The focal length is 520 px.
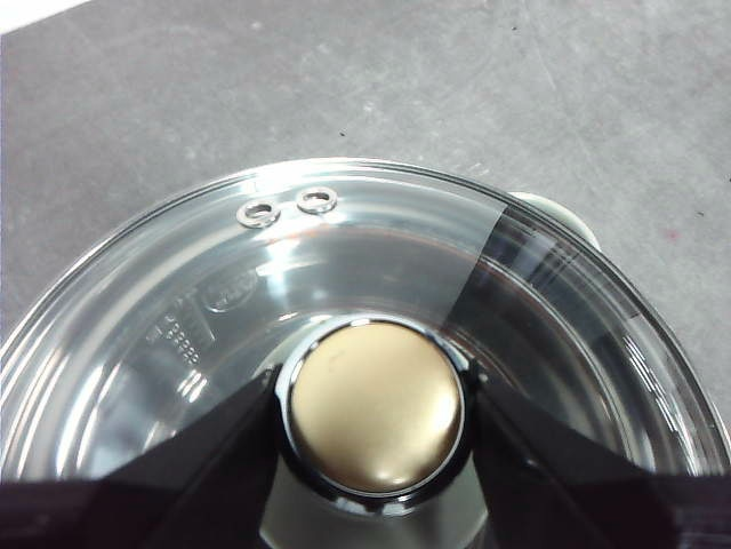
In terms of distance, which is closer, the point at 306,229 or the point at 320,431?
the point at 320,431

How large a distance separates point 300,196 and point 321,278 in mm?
31

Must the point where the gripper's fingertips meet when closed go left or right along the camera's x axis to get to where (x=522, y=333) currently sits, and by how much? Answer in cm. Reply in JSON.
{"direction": "right", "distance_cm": 5.1}

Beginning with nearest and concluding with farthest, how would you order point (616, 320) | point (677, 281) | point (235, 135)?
point (616, 320) → point (677, 281) → point (235, 135)

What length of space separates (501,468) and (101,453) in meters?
0.13

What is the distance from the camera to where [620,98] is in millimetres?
487

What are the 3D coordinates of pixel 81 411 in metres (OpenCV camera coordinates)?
(-0.088, 0.041, 0.158)

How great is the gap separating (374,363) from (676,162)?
0.44 meters

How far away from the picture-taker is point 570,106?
477 mm

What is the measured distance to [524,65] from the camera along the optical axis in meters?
0.50

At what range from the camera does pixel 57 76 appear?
18.13 inches

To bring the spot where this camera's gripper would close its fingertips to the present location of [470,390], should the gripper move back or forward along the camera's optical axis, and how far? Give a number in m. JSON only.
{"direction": "back", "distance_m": 0.018}

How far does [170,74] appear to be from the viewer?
1.525 feet

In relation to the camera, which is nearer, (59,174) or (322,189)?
(322,189)

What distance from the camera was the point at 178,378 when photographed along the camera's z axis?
17.8 centimetres

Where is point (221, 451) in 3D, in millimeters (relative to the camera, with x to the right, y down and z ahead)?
(-25, 29, 87)

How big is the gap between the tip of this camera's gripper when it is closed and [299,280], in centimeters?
6.7

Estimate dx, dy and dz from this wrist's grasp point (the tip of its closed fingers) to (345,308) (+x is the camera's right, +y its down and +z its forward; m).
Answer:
(-0.010, -0.015, 0.059)

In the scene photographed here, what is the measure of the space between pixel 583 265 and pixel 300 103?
1.141 feet

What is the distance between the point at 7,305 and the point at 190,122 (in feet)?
0.64

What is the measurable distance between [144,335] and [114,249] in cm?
3.0

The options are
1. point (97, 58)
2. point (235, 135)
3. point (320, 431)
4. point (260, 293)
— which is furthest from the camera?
point (97, 58)

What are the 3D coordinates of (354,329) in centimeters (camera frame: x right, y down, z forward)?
(-0.4, 1.2, 11.6)

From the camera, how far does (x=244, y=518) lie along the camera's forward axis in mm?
96

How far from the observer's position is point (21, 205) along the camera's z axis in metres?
0.39

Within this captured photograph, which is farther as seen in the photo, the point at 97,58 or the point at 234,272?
the point at 97,58

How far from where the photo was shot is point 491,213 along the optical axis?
0.19 m
